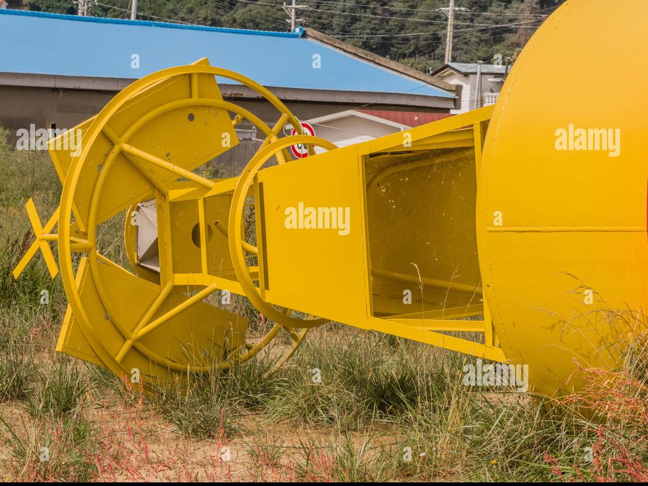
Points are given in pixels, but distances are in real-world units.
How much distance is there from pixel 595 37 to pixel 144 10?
7022 centimetres

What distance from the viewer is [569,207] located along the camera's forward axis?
3400 mm

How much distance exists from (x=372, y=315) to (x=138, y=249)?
269 centimetres

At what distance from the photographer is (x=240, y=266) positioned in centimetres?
516

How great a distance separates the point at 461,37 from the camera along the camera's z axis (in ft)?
219

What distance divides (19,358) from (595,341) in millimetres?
4688

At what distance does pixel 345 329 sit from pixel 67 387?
298 centimetres

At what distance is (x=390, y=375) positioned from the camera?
5.63m

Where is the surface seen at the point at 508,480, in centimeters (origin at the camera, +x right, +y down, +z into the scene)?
(86, 111, 382)

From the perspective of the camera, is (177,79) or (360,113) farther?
(360,113)

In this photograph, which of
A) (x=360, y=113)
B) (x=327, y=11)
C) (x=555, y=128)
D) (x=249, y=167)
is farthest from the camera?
(x=327, y=11)

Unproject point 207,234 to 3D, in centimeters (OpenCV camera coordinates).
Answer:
(-89, -6, 624)

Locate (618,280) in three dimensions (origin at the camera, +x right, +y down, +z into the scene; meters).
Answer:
(1.21, 0.16, 3.35)

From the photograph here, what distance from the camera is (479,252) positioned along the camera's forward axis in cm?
372

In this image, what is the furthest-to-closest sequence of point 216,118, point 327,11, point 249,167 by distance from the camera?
1. point 327,11
2. point 216,118
3. point 249,167

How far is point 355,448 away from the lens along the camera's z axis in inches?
186

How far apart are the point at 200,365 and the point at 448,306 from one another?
6.41 ft

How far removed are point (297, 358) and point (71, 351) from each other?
5.98 ft

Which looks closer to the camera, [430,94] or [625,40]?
[625,40]

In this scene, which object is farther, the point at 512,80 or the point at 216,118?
the point at 216,118

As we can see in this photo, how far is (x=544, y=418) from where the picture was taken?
4.03 meters

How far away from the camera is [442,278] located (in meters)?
5.75
